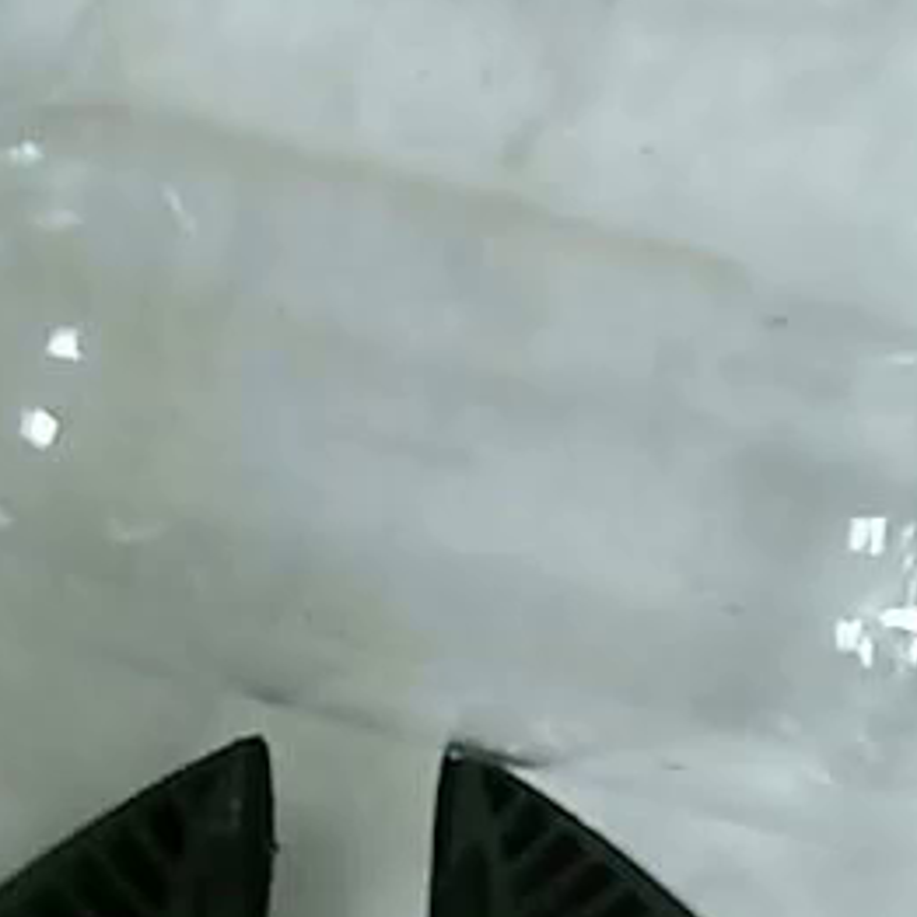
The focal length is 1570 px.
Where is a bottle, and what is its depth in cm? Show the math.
Position in the image: (208, 404)
Opposite edges: (412, 731), (505, 200)
Span in the image = √((505 - 412)² + (731 - 200)²) = 539 px
Real span ≈ 5.5 cm
Distance from the camera = focal length × real span / span in the image = 1570 × 5.5 / 539 = 16.0 cm
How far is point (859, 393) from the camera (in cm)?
16.5
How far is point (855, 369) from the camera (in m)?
0.165
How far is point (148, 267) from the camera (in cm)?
15.6
